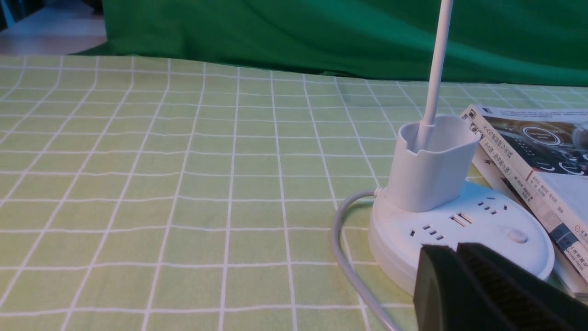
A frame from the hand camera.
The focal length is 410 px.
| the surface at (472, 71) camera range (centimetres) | 64.7 |
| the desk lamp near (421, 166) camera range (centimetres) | 30.9 |
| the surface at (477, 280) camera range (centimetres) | 9.7 |
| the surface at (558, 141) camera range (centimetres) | 42.5 |
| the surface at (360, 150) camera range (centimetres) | 46.9 |
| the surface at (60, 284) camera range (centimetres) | 29.3 |
